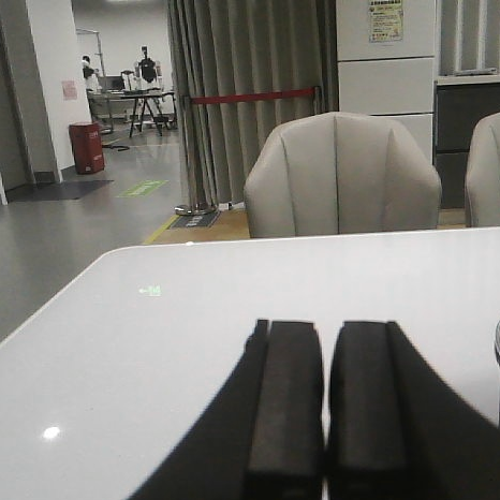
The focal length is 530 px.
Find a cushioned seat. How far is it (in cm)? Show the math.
Pixel: (333, 172)
Edges: (248, 177), (433, 168)
Span in pixels = sqrt((433 - 248)^2 + (177 - 168)^2) = 185 px
Real span: about 42.0 cm
Depth = focal length * real span / span in pixels = 530 * 42.0 / 185 = 120.3 cm
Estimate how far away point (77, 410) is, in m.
0.46
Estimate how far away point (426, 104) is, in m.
2.72
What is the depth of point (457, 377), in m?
0.49
